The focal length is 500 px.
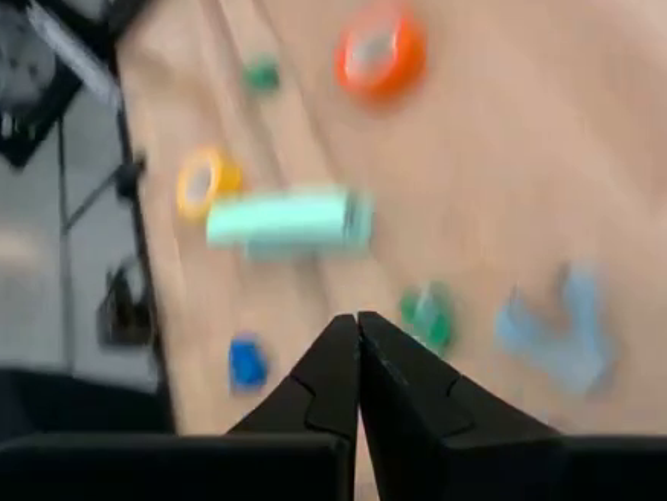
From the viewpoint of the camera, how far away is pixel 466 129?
0.318 meters

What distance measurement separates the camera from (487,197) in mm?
300

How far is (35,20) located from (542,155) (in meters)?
0.616

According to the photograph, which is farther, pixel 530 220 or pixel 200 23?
pixel 200 23

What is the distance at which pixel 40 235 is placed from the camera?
235.7cm

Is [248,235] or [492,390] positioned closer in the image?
[492,390]

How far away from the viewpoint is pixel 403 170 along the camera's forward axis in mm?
340

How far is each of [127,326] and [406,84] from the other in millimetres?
304

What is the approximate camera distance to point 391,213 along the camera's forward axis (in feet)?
1.111

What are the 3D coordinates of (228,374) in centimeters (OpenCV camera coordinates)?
(-8.7, 10.2, 39.8)

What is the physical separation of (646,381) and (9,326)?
2.819m

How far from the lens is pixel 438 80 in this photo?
0.338 meters

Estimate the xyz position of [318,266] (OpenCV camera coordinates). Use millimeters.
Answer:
(-12, 12, 366)

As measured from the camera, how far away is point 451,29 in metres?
0.341

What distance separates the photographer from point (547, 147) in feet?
0.936

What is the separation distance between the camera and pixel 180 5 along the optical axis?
1.901ft

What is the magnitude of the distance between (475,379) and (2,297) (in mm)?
2930

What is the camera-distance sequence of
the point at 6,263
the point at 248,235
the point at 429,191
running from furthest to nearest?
1. the point at 6,263
2. the point at 248,235
3. the point at 429,191

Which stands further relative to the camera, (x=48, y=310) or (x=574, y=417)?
(x=48, y=310)

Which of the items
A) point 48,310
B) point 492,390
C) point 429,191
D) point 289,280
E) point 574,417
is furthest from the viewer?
point 48,310

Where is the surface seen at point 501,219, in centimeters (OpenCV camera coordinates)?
(9.7, -1.8, 29.2)

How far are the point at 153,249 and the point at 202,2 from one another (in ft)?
0.952
